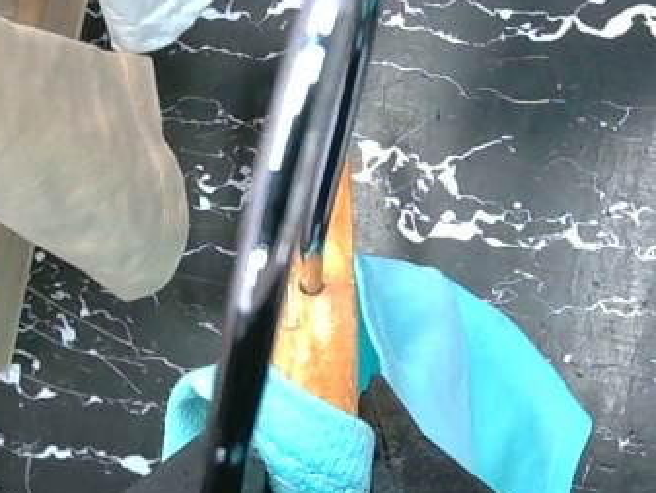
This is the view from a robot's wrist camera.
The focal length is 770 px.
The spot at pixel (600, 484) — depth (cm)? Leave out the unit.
45
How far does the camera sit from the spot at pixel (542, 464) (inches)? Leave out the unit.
17
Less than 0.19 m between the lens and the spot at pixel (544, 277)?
no
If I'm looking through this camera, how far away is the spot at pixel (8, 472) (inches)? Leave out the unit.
19
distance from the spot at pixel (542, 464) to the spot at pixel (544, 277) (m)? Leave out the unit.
0.11
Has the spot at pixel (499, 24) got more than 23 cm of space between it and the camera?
yes
